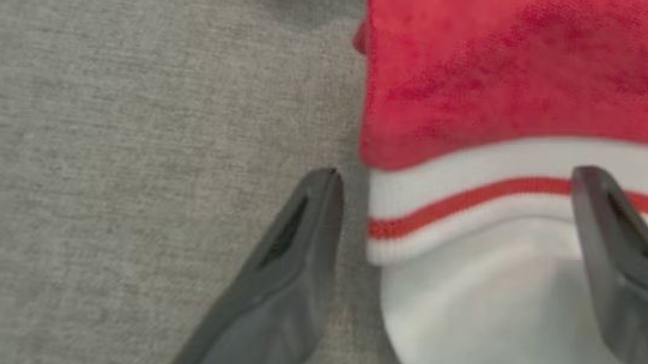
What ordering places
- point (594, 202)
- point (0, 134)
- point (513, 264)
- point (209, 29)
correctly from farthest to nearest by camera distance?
point (209, 29) → point (0, 134) → point (513, 264) → point (594, 202)

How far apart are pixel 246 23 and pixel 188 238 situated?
6.4 centimetres

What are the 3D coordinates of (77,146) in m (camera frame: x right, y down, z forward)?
(-0.051, -0.008, 0.139)

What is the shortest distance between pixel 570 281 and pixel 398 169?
0.132 ft

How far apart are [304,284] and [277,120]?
68mm

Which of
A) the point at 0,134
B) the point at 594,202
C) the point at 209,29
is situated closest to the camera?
the point at 594,202

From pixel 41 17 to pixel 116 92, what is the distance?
1.21 inches

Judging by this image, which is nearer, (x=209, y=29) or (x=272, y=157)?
(x=272, y=157)

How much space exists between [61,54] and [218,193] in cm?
5.3

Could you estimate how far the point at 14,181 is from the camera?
0.439 feet

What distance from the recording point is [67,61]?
151 mm

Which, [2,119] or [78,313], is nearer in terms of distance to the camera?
[78,313]

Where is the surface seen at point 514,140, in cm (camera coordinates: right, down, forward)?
(3.3, -0.7, 10.0)

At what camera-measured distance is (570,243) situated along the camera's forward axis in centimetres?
10.7

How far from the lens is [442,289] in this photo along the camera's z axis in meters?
0.111

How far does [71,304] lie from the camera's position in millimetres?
121

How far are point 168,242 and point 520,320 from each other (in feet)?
0.233

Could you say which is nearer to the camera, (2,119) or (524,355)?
(524,355)

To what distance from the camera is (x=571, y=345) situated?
0.102 metres

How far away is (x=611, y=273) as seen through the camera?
76 millimetres

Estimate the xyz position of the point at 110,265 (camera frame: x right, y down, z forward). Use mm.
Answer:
(-39, 16, 126)

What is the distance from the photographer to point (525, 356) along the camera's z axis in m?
0.105

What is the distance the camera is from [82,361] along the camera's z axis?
116 mm
